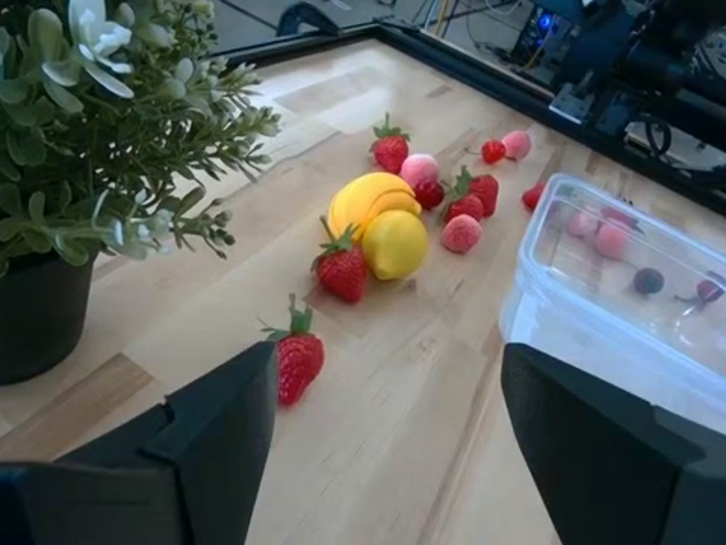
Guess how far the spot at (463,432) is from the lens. 23.7 cm.
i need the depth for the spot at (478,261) 33.1 cm.
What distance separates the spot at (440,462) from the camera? 22.3 cm.
